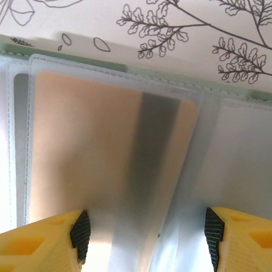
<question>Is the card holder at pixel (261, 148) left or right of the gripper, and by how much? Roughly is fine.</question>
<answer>4 centimeters to the right</answer>
